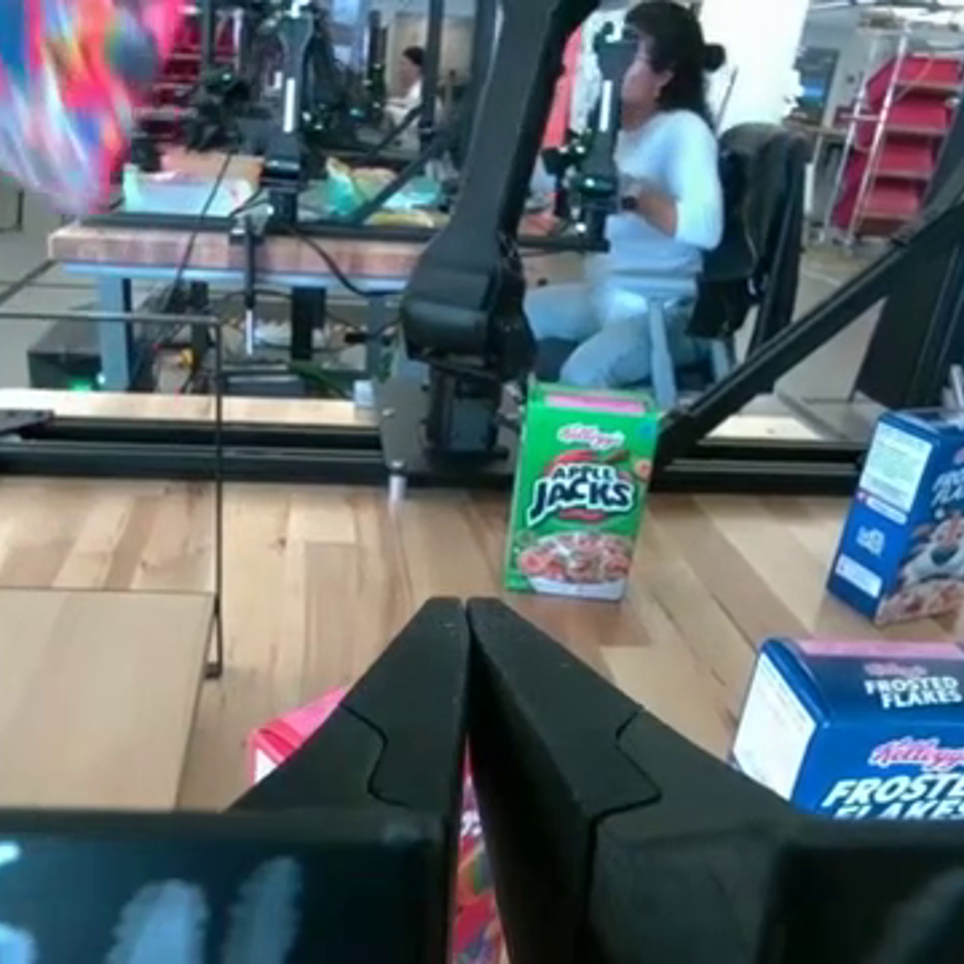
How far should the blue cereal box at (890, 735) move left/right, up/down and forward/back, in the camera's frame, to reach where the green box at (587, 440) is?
Left by 1.4 inches, up by 3.9 inches and forward by 9.4 inches
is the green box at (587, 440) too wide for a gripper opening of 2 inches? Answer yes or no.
Yes
